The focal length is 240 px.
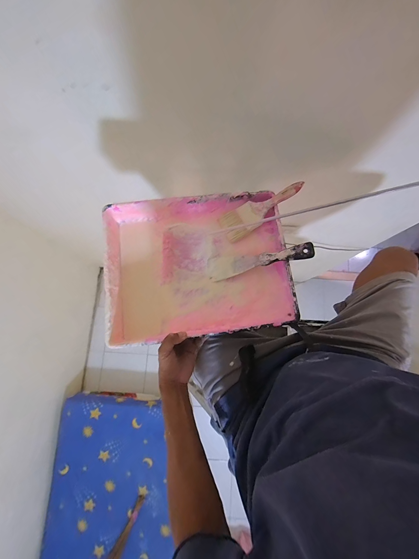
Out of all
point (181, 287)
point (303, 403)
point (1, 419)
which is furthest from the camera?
point (1, 419)

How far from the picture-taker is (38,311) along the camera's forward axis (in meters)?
1.795

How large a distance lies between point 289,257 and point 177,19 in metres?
0.645

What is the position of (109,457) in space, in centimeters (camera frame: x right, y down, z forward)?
(-76.1, 135.9, 183.2)

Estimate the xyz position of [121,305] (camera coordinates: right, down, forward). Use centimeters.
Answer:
(-18.9, 5.5, 51.3)

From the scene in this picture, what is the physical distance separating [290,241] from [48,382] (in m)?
2.046

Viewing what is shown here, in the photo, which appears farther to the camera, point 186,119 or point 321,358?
point 186,119

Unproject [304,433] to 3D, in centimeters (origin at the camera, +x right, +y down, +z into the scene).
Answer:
(10.6, 17.2, 26.8)

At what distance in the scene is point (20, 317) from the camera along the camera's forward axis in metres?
1.652

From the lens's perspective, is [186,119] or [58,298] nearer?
[186,119]

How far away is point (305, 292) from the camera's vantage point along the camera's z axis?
8.567 feet

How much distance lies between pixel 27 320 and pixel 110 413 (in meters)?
0.930

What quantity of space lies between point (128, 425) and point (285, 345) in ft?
6.164

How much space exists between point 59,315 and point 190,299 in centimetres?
188.4

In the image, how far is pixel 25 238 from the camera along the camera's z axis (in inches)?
65.23

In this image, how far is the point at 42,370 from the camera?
5.896 ft

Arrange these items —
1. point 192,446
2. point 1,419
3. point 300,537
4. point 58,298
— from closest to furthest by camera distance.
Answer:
point 300,537
point 192,446
point 1,419
point 58,298

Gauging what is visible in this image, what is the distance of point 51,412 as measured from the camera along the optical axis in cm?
186.5

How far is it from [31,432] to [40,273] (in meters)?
1.123

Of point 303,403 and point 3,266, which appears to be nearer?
point 303,403

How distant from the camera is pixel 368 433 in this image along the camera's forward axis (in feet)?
0.789

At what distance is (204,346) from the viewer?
469 millimetres

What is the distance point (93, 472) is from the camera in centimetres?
182.0
